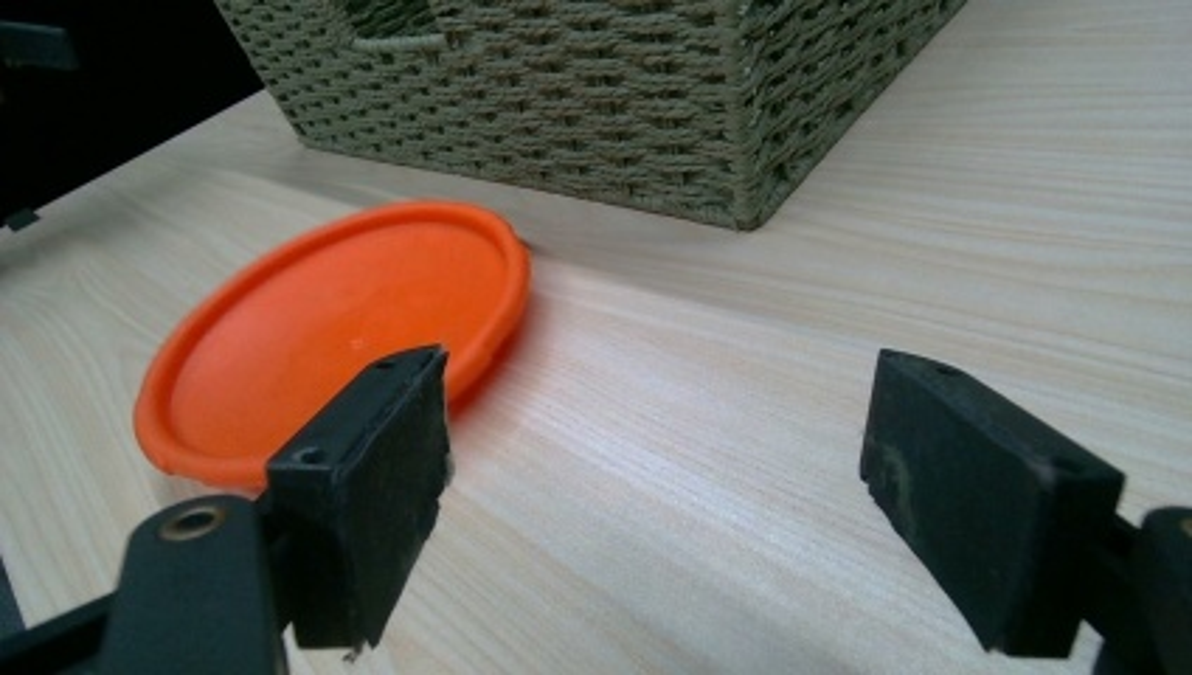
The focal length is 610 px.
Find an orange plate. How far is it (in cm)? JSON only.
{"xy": [403, 277], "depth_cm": 26.0}
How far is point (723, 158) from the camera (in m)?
0.217
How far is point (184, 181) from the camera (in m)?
0.478
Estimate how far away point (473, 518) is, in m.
0.171
